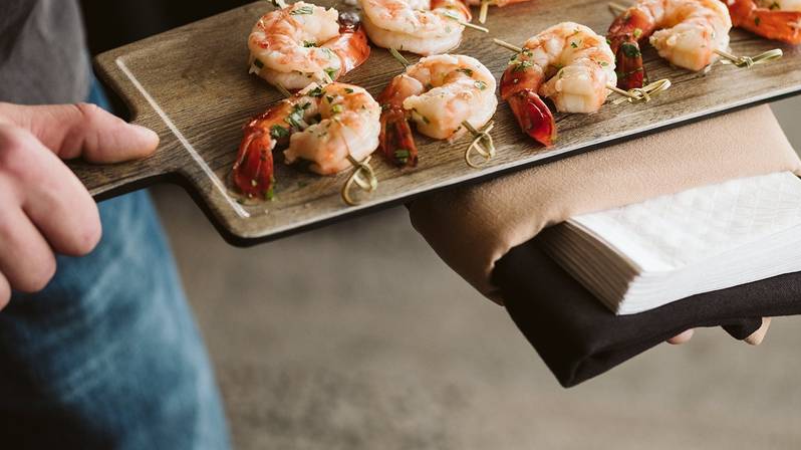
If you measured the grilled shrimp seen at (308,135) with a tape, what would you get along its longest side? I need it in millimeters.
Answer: ~68 millimetres
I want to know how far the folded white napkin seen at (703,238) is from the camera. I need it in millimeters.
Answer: ~687 millimetres
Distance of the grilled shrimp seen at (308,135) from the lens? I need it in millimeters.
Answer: ~698 millimetres
